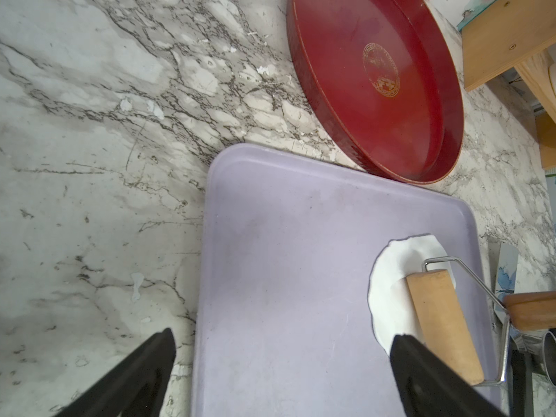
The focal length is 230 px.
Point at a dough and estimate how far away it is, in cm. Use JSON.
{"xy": [402, 256], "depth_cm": 26.6}
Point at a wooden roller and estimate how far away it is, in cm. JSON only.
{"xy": [442, 320], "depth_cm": 23.2}
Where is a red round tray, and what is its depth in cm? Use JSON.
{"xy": [372, 61], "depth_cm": 30.1}
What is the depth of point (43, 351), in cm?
12.1
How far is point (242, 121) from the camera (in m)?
0.20
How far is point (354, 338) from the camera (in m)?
0.21
